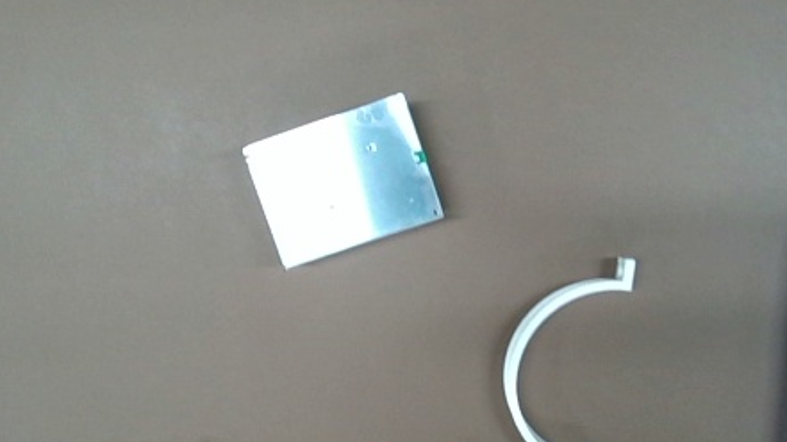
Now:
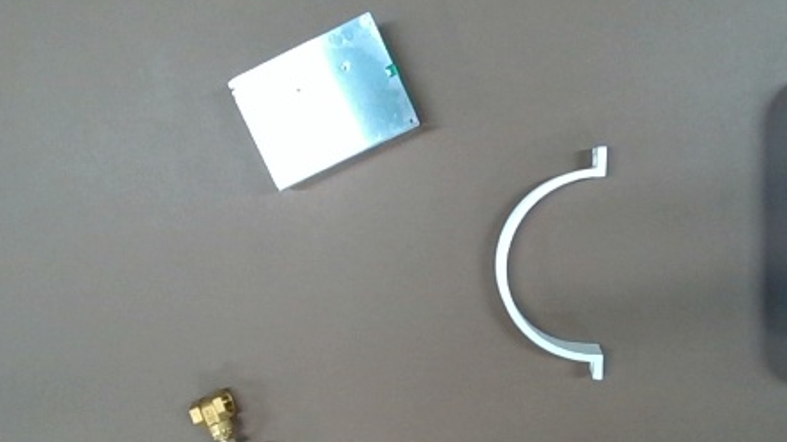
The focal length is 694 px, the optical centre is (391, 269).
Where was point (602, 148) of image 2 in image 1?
[629, 261]
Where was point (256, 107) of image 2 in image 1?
[269, 179]
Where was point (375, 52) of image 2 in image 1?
[404, 136]
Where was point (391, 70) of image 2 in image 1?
[419, 156]
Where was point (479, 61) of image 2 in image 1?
[510, 154]
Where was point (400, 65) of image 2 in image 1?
[429, 150]
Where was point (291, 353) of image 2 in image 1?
[277, 437]
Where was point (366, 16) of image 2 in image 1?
[399, 97]
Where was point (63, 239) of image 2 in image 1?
[43, 290]
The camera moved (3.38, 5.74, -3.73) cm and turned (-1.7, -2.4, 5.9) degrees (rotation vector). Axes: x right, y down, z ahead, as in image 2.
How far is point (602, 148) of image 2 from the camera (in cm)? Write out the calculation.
Same point in image 1: (629, 261)
Lens distortion: small
Corrected for the turn = (629, 261) rotated by (1.7, 2.4, -5.9) degrees = (659, 214)
Parallax in y = 214 - 148 = 66 px
Pixels from centre = 214 - 269 = -55 px
Depth = (focal length * move down - pixels from centre * move ahead) / parallax = (694 * 5.74 - (-55) * (-3.73)) / 66 = (3983.56 - 205.15) / 66 = 3778.41 / 66 = 57.2 cm
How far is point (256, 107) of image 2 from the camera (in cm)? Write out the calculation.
Same point in image 1: (269, 179)
Lens distortion: small
Corrected for the turn = (269, 179) rotated by (1.7, 2.4, -5.9) degrees = (289, 170)
Parallax in y = 170 - 107 = 63 px
Pixels from centre = 170 - 269 = -99 px
Depth = (focal length * move down - pixels from centre * move ahead) / parallax = (694 * 5.74 - (-99) * (-3.73)) / 63 = (3983.56 - 369.27) / 63 = 3614.29 / 63 = 57.4 cm
